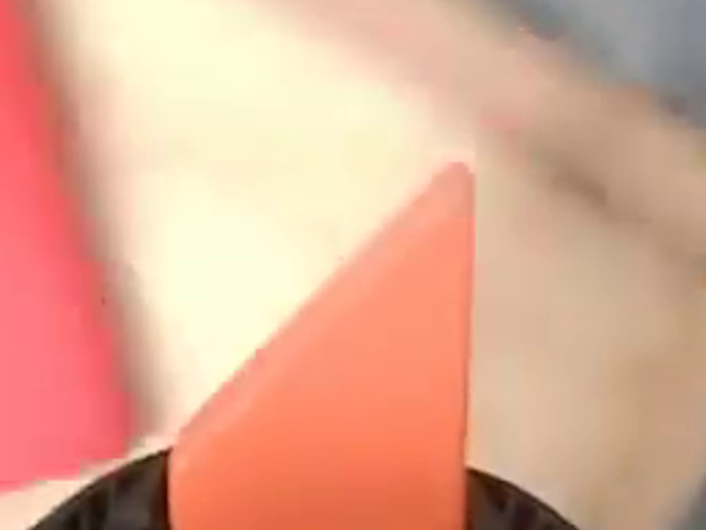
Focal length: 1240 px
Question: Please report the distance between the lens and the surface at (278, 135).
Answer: 15.3cm

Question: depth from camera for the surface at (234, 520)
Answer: 11.1cm

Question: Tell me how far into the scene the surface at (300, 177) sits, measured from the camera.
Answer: 15.4cm

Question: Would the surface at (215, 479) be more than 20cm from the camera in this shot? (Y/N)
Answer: N

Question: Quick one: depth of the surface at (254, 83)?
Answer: 15.2cm

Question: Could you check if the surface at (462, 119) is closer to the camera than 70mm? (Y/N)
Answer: N

